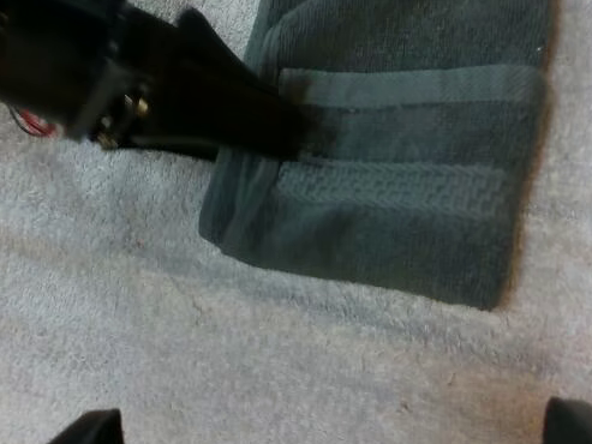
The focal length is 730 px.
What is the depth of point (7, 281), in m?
0.421
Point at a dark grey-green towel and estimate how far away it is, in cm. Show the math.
Location: (405, 45)
Edges: (256, 71), (538, 125)
Apparent span = sqrt((538 - 256)^2 + (125 - 71)^2) = 287 px
Actual span ≈ 14.0 cm
Distance = focal length * actual span / apparent span = 730 * 14.0 / 287 = 35.6 cm
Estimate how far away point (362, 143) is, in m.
0.350
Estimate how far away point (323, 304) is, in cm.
35.9
